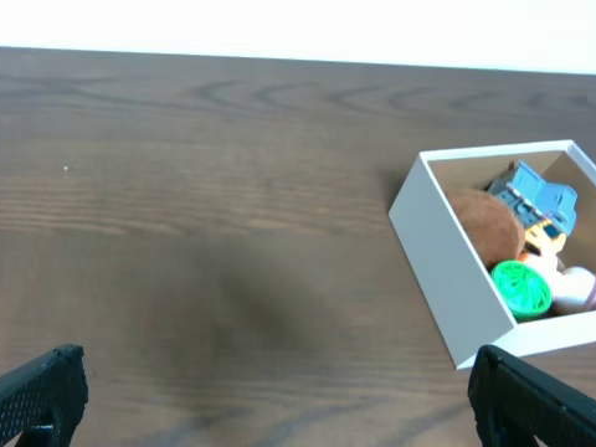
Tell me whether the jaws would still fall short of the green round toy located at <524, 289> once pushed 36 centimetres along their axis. No.
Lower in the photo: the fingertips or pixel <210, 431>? Pixel <210, 431>.
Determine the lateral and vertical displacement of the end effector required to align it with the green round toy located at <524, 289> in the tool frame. Right 21.9 centimetres; down 13.2 centimetres.
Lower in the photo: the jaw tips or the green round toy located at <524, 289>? The jaw tips.
